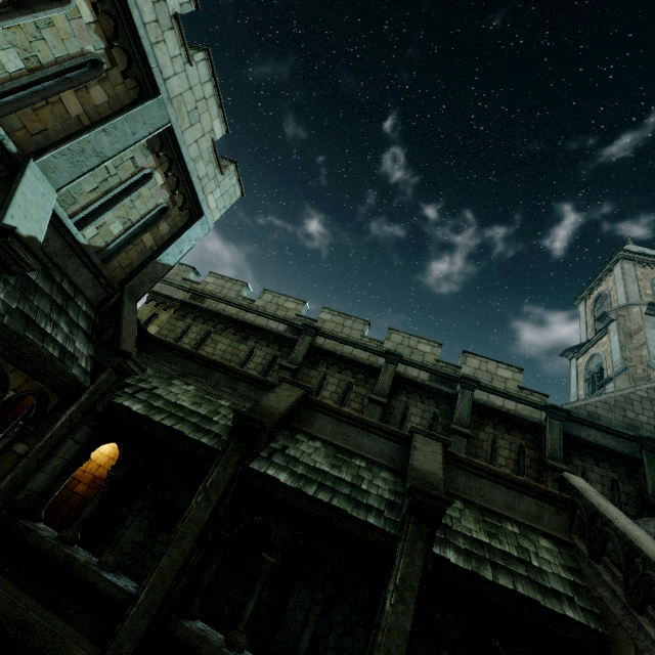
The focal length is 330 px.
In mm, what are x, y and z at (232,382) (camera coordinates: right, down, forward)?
(-2588, 1497, 8953)

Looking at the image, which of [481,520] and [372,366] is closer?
[481,520]

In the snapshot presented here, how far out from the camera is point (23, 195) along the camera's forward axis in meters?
5.23

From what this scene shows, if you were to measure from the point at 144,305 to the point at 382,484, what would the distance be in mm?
13273

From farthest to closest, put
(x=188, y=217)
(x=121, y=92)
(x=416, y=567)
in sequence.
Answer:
(x=188, y=217) → (x=121, y=92) → (x=416, y=567)

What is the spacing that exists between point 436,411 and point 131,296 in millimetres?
10249

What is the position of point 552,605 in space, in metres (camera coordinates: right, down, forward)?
(3.49, 4.32, 5.09)

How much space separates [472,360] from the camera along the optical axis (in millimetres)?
12625

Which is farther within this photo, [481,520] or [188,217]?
[188,217]

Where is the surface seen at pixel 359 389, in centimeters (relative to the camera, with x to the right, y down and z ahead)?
(121, 231, 1224)

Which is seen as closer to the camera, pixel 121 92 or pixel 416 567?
pixel 416 567

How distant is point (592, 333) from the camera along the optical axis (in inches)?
913

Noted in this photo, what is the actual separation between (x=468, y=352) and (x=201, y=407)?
995 cm

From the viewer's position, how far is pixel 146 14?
22.4 ft

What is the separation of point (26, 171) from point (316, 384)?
959 centimetres

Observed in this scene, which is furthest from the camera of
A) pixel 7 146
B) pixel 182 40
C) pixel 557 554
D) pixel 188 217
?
pixel 188 217

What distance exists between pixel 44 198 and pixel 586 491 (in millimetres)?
11549

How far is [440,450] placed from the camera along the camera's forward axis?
23.8 ft

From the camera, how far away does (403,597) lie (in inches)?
193

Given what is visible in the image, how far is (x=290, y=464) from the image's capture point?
671cm

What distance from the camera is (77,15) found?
5.94m

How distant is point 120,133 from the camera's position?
7035mm

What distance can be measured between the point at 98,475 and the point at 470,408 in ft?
40.5
